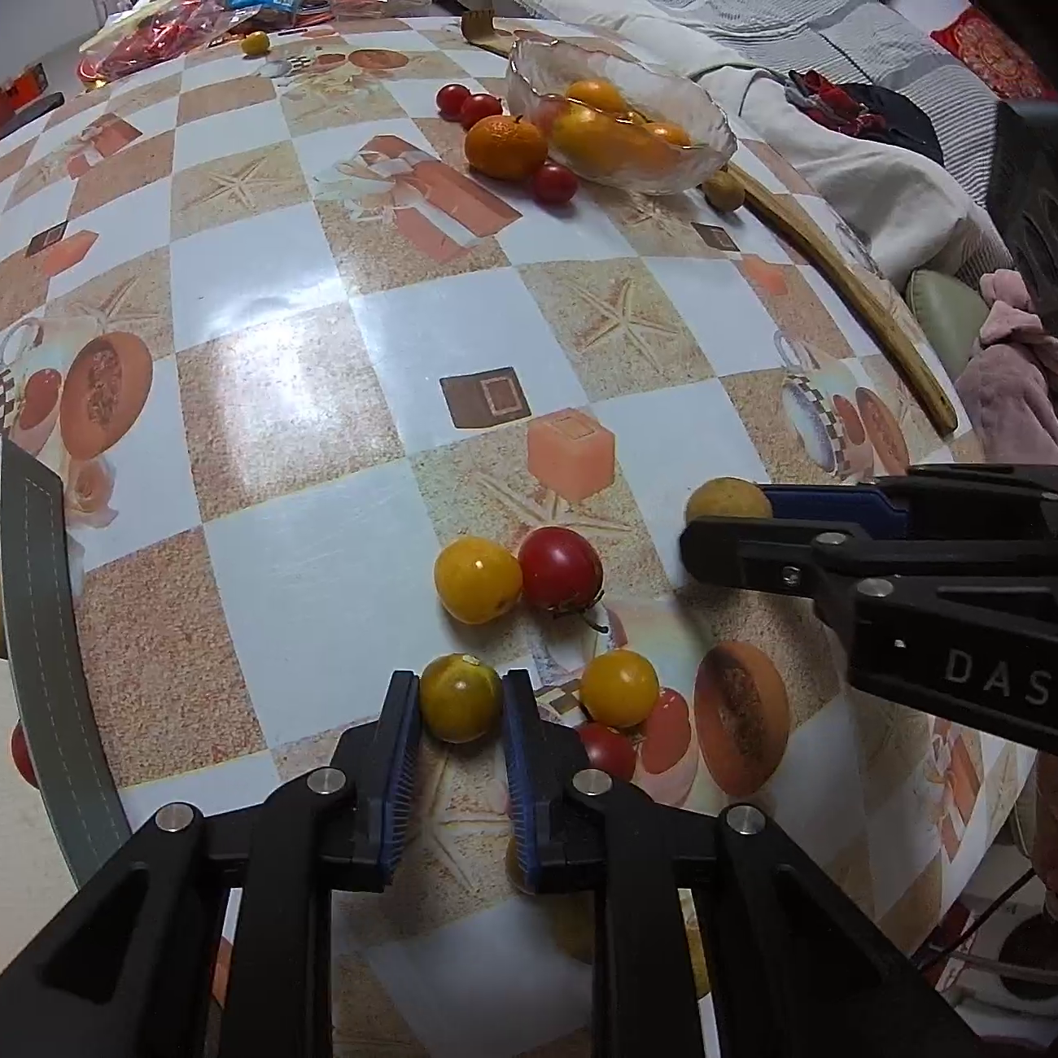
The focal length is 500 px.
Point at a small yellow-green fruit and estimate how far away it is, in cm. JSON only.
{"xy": [461, 698], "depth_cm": 11.3}
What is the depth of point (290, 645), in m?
0.128
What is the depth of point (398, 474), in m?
0.144
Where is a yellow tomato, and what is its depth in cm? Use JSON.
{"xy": [478, 580], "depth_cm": 12.2}
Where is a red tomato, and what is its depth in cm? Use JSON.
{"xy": [561, 568], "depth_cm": 12.5}
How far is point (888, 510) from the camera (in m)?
0.100
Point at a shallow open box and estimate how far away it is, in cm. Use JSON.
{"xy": [34, 587], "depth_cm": 10.1}
